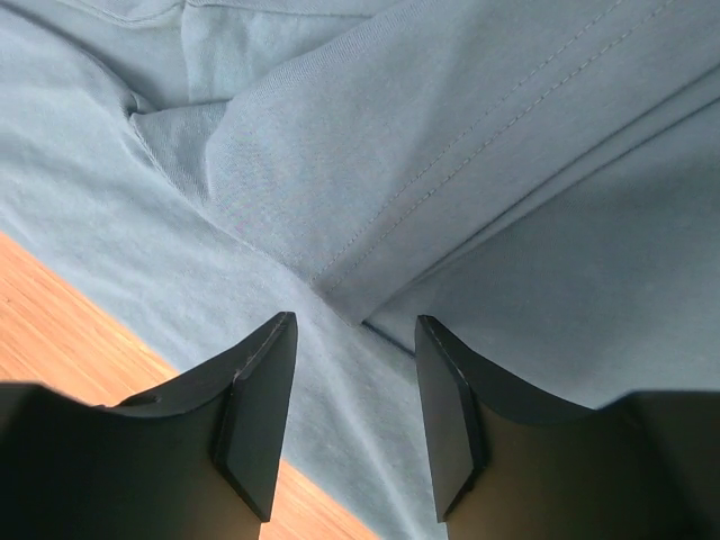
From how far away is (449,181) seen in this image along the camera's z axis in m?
0.131

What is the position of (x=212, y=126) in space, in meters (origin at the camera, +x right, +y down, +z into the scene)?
(-0.057, -0.055, 0.168)

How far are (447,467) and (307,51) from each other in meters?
0.132

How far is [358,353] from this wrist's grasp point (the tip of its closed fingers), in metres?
0.035

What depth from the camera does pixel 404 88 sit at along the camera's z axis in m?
0.127

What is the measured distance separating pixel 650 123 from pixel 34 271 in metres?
0.320

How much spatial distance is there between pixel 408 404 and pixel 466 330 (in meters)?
0.044

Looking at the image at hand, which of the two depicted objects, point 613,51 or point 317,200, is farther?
point 317,200

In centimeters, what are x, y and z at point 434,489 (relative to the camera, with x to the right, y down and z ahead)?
(1.8, 5.6, 11.1)

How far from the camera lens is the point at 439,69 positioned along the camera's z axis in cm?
12.4

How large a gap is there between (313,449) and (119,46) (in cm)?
19.8

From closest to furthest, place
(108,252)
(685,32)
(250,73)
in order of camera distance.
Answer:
(685,32)
(250,73)
(108,252)

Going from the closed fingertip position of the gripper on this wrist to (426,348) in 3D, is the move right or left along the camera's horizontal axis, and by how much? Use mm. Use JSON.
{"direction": "right", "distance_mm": 21}

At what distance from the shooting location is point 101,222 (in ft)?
0.731

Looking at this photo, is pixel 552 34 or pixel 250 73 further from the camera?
pixel 250 73

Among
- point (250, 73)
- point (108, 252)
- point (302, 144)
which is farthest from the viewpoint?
point (108, 252)

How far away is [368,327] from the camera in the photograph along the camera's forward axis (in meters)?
0.173

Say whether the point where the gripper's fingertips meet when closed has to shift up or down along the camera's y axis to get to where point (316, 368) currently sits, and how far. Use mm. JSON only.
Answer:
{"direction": "down", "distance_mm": 25}

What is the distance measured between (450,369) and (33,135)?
24.5 centimetres

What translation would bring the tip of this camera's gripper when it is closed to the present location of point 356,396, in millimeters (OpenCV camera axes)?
(0, 36, 39)

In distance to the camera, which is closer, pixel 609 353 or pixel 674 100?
pixel 674 100

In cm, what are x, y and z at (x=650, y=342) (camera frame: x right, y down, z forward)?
(8.7, 2.2, 13.1)

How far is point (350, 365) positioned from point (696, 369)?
118 millimetres

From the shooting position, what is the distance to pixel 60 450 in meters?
0.039

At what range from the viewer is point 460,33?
12.1 centimetres

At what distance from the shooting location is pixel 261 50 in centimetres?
15.3

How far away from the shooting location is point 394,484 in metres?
0.197
